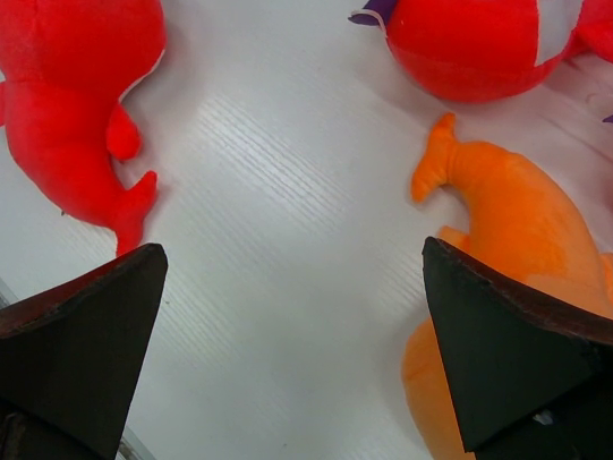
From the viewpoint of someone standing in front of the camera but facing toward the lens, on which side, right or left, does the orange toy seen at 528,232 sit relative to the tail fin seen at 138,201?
Left

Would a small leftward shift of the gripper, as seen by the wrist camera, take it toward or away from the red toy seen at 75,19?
Toward

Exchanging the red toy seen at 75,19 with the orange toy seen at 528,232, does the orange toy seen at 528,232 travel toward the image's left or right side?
Left

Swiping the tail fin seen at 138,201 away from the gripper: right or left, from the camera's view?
Left

